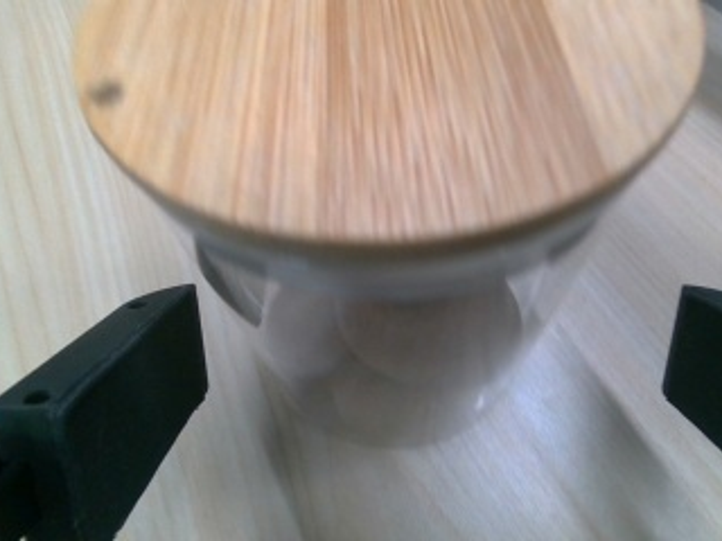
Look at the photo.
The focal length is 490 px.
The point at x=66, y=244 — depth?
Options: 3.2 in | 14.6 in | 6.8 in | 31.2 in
6.8 in
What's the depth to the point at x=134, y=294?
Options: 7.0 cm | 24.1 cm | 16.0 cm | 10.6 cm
16.0 cm
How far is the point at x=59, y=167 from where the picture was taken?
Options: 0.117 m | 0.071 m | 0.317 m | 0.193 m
0.193 m
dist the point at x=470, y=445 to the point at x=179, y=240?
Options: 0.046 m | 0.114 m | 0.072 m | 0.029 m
0.114 m
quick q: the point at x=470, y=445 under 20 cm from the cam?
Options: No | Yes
Yes
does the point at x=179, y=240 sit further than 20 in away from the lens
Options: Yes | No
No
